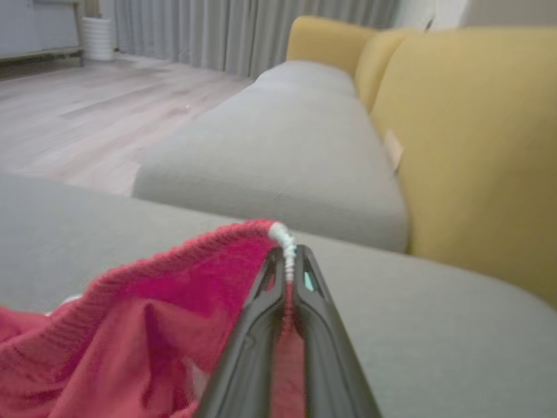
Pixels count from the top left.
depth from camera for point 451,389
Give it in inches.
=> roughly 8.3 inches
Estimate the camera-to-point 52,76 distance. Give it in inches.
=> roughly 88.5 inches
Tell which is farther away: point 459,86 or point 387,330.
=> point 459,86
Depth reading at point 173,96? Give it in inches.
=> roughly 89.7 inches
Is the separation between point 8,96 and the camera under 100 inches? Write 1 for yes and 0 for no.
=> 1
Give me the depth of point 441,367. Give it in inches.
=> roughly 8.9 inches
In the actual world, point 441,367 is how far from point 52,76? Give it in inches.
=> roughly 117.4 inches
